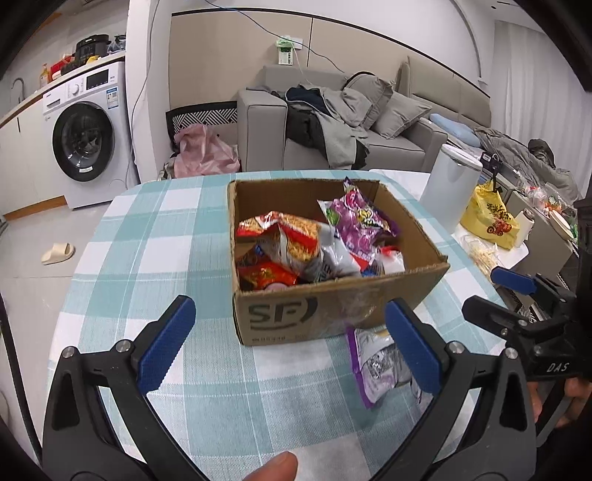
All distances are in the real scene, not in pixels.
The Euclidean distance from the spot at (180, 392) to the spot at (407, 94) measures 291.3 centimeters.
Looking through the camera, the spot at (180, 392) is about 20.5 centimeters away.
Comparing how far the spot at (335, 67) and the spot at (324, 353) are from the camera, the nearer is the spot at (324, 353).
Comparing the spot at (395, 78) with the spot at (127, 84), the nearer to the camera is the spot at (127, 84).
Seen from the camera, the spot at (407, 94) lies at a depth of 199.1 centimeters.
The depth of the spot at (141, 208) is 47.1 centimeters.
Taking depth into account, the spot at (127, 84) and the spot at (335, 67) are 183.5 centimeters apart.
